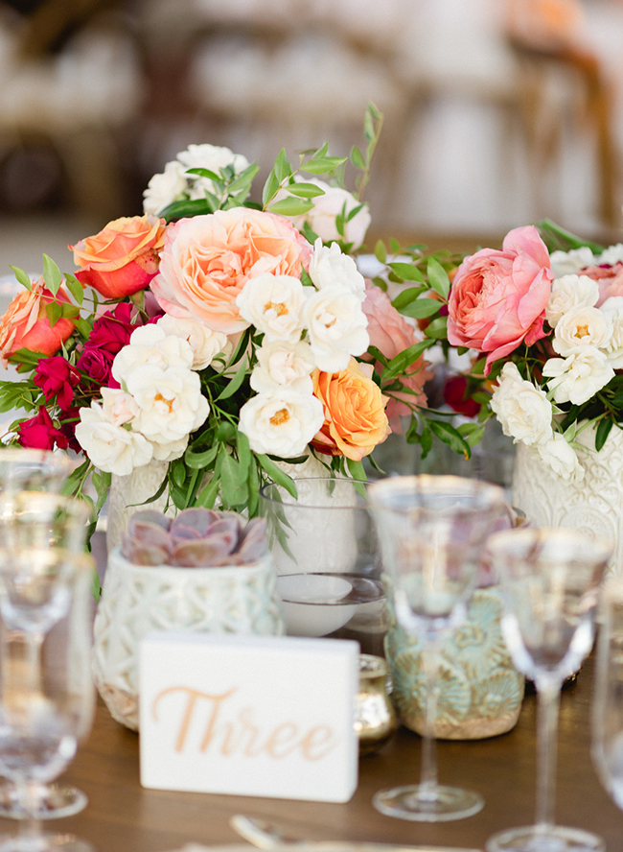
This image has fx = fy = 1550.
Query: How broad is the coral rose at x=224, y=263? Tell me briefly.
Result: Just about 10.1cm.
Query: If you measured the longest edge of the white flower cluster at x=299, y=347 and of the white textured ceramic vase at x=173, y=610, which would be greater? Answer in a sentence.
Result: The white flower cluster is bigger in reality.
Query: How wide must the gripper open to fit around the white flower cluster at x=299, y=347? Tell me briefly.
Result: 7.5cm wide.
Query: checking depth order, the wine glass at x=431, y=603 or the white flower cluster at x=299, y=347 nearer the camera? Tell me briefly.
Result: Looks like the wine glass.
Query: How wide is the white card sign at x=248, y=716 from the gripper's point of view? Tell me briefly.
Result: About 12.0cm across.
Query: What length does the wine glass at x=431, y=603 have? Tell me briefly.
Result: About 19.0cm.
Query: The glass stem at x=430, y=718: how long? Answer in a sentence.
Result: It comes to about 8.9cm.
